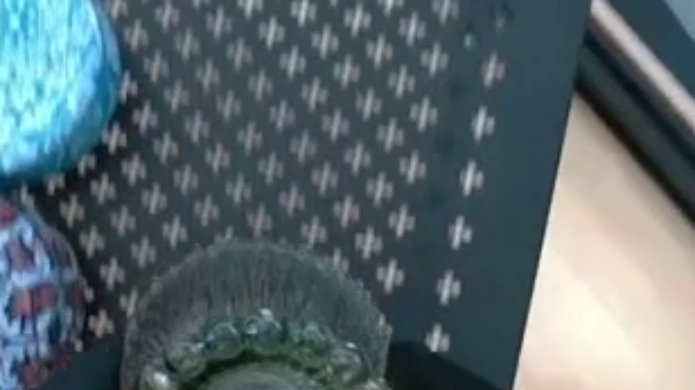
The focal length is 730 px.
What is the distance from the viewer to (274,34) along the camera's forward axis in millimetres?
225

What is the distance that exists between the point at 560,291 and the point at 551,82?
15.9 cm

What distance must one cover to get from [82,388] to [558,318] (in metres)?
0.310

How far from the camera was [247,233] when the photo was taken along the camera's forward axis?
0.217 meters

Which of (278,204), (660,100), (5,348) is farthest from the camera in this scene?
(660,100)

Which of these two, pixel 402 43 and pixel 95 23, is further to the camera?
pixel 402 43

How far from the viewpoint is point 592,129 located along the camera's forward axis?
0.370m

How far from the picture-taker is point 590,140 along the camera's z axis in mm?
369

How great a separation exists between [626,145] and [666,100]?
0.084ft

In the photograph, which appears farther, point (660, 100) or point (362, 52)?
point (660, 100)

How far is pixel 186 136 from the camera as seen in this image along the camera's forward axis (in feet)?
0.716

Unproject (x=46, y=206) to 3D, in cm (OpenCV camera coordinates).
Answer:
(-9.2, 0.3, 21.2)

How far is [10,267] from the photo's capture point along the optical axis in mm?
169

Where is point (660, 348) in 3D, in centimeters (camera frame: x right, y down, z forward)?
(13.9, 7.1, 36.3)

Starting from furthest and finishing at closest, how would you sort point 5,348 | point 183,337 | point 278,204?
point 278,204 > point 5,348 > point 183,337

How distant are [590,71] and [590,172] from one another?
0.046 meters

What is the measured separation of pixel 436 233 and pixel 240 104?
0.069 meters

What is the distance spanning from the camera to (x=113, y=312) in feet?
0.689

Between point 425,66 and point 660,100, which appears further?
point 660,100

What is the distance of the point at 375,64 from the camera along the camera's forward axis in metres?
0.226

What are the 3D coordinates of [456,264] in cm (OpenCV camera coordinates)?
(3.0, 2.0, 22.1)

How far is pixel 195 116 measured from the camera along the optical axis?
219 millimetres

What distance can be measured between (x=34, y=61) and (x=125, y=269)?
67mm
